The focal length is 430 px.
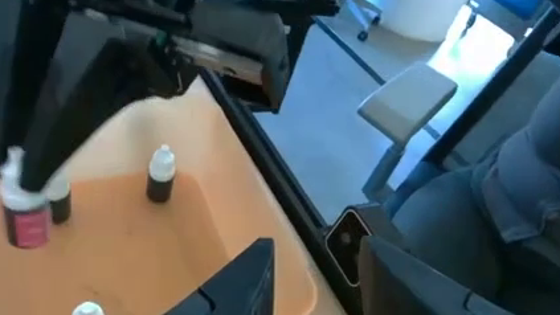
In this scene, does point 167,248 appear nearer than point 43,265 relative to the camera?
No

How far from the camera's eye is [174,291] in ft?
0.877

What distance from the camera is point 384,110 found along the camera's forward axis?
2.305ft

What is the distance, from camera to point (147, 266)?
27.4cm

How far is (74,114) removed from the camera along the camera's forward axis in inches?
6.95

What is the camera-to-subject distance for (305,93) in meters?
2.155

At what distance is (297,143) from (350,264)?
1.534 m

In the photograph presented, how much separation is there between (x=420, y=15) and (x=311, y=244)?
294.5cm

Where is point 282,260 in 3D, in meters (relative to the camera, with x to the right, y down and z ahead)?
(0.001, 0.061, 0.251)

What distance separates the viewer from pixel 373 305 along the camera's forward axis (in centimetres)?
9.1

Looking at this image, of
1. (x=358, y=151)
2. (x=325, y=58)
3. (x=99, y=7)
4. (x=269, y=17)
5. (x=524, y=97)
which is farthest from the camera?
(x=325, y=58)

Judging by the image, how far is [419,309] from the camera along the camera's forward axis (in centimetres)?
7.0

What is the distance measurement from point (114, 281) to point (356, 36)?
2.905m

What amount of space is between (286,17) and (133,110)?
1.119ft

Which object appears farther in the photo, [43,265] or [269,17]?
[43,265]

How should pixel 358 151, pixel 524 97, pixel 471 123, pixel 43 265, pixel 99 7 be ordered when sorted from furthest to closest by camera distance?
1. pixel 358 151
2. pixel 471 123
3. pixel 524 97
4. pixel 43 265
5. pixel 99 7

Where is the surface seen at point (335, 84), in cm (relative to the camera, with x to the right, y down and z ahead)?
(29.5, -39.0, 232.7)

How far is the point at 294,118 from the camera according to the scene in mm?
1959

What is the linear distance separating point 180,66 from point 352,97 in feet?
7.016

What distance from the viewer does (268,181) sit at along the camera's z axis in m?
0.373

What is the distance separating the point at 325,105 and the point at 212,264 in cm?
189.0

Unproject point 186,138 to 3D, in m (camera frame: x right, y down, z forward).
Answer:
(-0.079, -0.016, 0.358)

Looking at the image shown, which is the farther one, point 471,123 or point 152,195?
point 471,123
